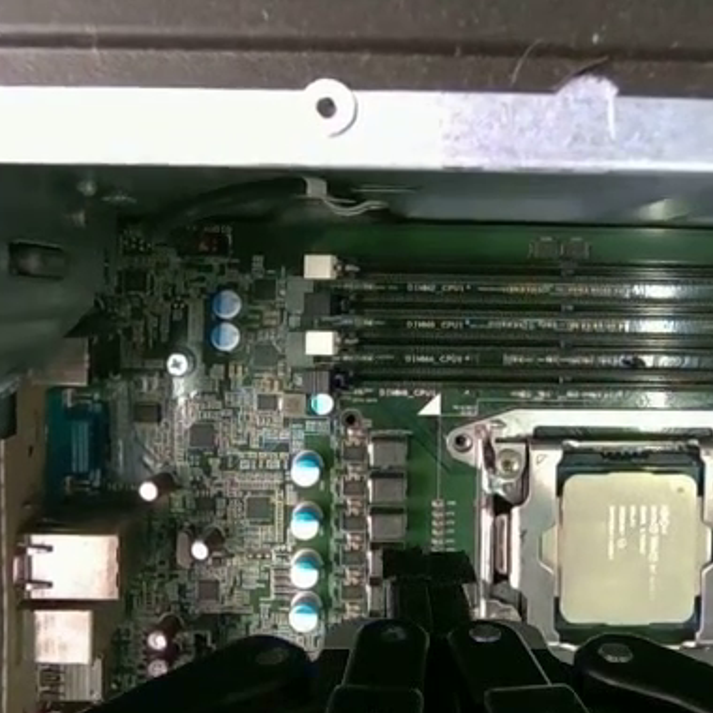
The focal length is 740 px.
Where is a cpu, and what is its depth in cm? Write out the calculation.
Location: (627, 545)
Opposite edges: (558, 547), (706, 547)
Size in pixels = 706 - 558 = 148 px
Physical size: about 4.3 cm
Distance from the camera = focal length * physical size / size in pixels = 740 * 4.3 / 148 = 21.5 cm
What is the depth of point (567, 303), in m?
0.213
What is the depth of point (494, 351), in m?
0.214
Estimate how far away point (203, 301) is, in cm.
21.3
